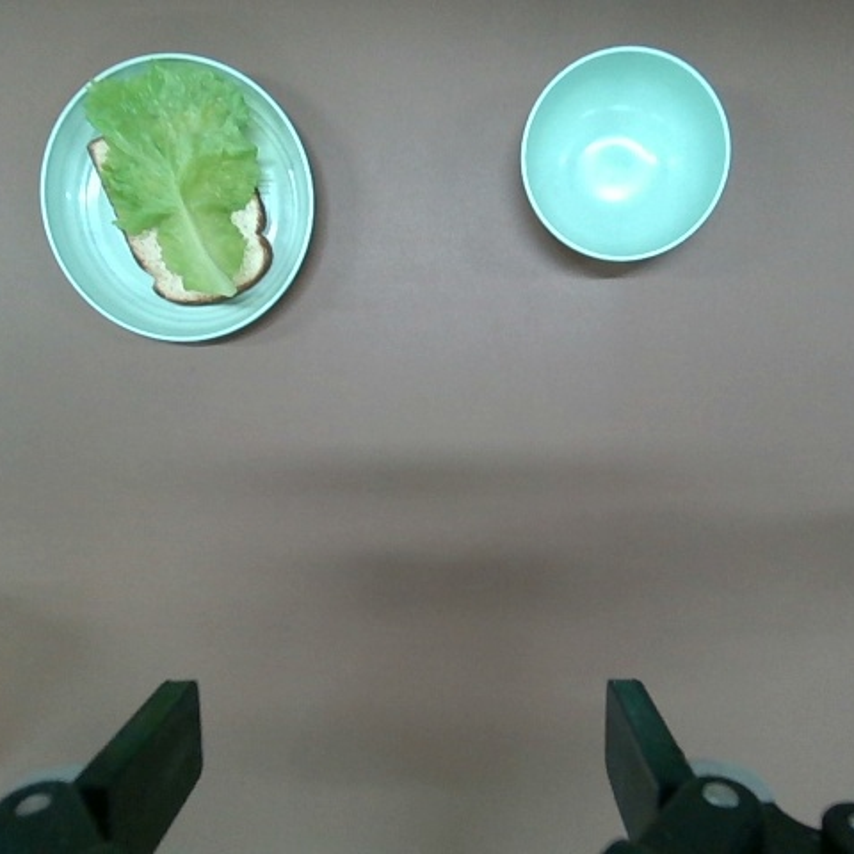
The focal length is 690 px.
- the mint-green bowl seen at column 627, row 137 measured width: 13.3 centimeters
